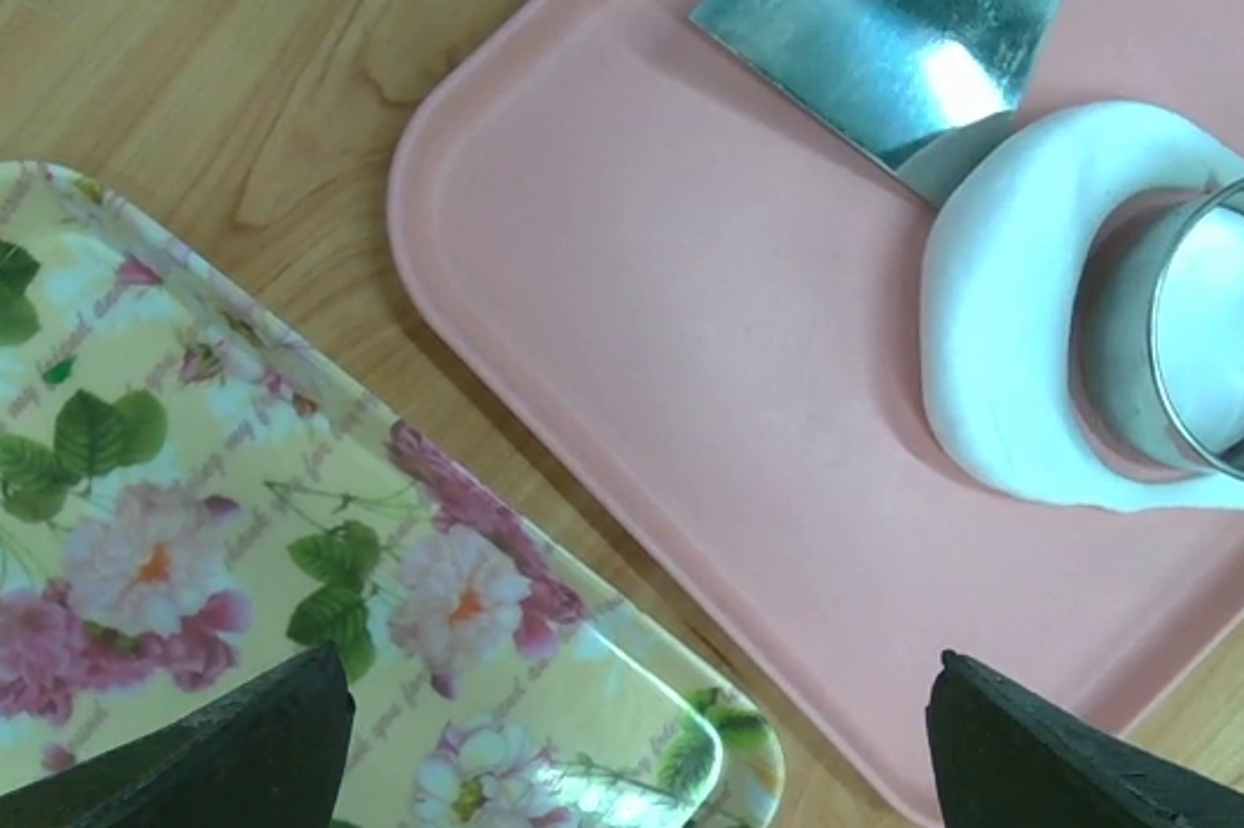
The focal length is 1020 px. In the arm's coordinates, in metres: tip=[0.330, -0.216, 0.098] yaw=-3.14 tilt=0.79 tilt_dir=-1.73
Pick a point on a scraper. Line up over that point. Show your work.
Scraper: at (901, 57)
Where the gripper would land: (586, 593)
Error right in the picture ~ 0.071 m
Error up in the picture ~ 0.120 m
Picture right, in the arm's axes = (cos(yaw), sin(yaw)) = (cos(-3.14), sin(-3.14)) = (-1.000, -0.002)
Picture up, in the arm's axes = (-sin(yaw), cos(yaw)) = (0.002, -1.000)
Move = error right * picture right + error up * picture up = 0.071 * (-1.000, -0.002) + 0.120 * (0.002, -1.000) = (-0.071, -0.120) m
Target = tip + move = (0.330, -0.216) + (-0.071, -0.120) = (0.259, -0.336) m
Length of the move = sqrt((-0.071)**2 + (-0.120)**2) = 0.139 m
Lined up already (within 0.02 m)? 0.139 >= 0.02, so no
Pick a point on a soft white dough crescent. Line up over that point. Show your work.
Soft white dough crescent: at (1107, 150)
Where the gripper would land: (586, 593)
Error right in the picture ~ 0.120 m
Error up in the picture ~ 0.101 m
Picture right, in the arm's axes = (cos(yaw), sin(yaw)) = (cos(-3.14), sin(-3.14)) = (-1.000, -0.002)
Picture up, in the arm's axes = (-sin(yaw), cos(yaw)) = (0.002, -1.000)
Move = error right * picture right + error up * picture up = 0.120 * (-1.000, -0.002) + 0.101 * (0.002, -1.000) = (-0.120, -0.101) m
Target = tip + move = (0.330, -0.216) + (-0.120, -0.101) = (0.210, -0.317) m
Length of the move = sqrt((-0.120)**2 + (-0.101)**2) = 0.157 m
Lined up already (within 0.02 m)? 0.157 >= 0.02, so no
